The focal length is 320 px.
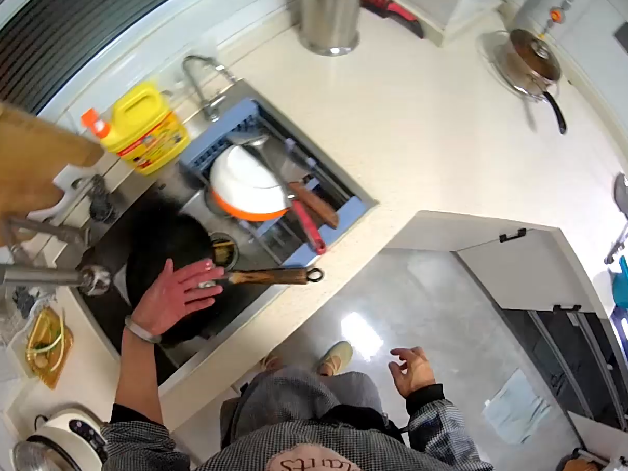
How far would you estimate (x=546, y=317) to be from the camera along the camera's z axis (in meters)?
1.564

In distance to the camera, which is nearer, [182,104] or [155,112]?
[155,112]

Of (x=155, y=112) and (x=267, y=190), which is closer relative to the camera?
(x=155, y=112)

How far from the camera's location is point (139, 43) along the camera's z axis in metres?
0.566

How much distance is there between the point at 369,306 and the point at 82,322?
1167 mm

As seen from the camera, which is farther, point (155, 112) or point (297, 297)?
point (297, 297)

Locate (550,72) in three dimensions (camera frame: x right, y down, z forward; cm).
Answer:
(67.2, -46.3, 62.7)

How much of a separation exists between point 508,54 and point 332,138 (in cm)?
58.6

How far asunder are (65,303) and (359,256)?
704mm

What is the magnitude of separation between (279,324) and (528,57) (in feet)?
3.193

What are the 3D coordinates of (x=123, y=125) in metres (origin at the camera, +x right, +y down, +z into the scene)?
(-0.337, -0.202, 0.476)

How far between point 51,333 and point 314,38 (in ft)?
3.328

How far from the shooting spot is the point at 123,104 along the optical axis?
0.460 metres

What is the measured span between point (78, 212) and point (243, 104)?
479mm

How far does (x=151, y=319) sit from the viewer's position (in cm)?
42.0

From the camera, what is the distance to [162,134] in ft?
1.827

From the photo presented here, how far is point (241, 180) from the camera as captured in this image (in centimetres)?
62.4

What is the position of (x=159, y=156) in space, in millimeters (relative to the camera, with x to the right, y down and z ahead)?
(-327, -173, 613)

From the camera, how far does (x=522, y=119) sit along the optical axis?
0.724m

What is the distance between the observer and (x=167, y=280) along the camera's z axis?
1.445 feet

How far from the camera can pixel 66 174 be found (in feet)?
1.562
